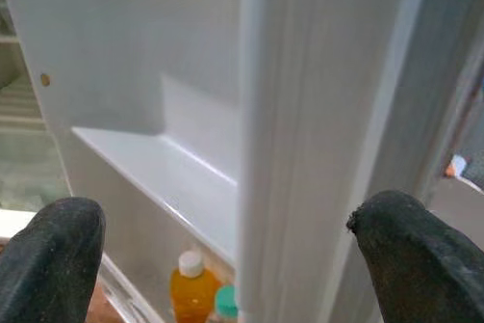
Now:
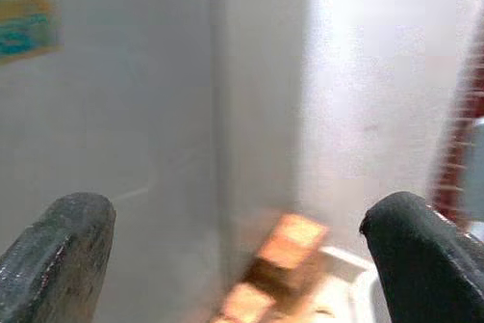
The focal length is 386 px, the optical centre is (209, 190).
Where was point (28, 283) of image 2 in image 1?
on the gripper
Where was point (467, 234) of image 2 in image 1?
on the gripper
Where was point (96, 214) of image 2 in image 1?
on the gripper
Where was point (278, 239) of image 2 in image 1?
hidden
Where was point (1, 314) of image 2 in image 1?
on the gripper
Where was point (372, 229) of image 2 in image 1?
on the gripper
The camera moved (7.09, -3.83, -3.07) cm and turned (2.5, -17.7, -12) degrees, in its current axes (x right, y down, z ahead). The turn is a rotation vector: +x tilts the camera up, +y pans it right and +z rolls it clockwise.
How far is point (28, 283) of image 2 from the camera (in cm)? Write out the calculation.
Match in image 1: it moves with the camera, so can't triangulate
Depth ≈ 6.2 cm
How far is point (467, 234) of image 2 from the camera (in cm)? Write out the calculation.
Match in image 1: it moves with the camera, so can't triangulate
Depth ≈ 7.6 cm
